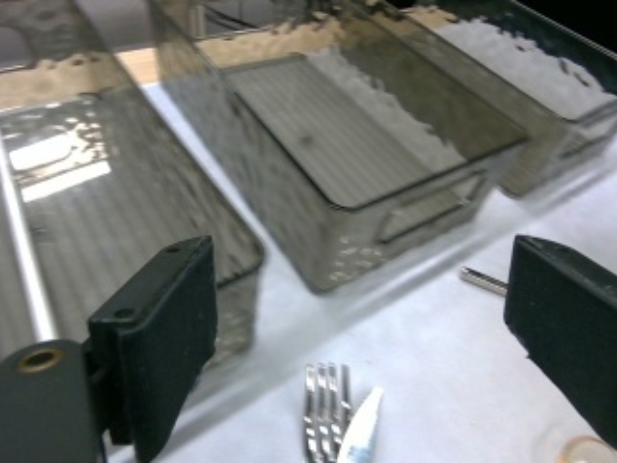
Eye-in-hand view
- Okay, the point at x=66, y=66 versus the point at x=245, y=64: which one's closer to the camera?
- the point at x=66, y=66
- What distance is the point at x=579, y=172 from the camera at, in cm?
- 36.5 centimeters
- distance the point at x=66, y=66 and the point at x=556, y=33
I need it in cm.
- 43.5 centimeters
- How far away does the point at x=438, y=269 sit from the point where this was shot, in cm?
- 27.4 centimeters
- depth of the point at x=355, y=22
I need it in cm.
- 35.6 centimeters
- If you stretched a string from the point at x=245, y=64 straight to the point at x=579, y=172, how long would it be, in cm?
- 32.7 centimeters
